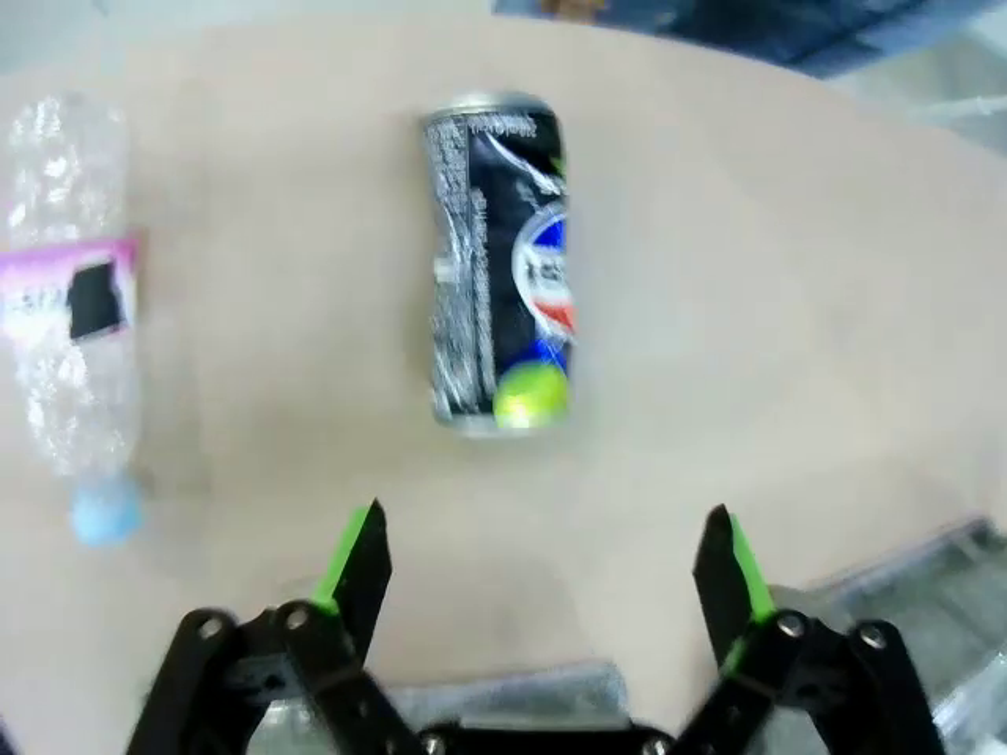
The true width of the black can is 0.045 m.
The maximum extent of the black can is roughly 0.115 m.
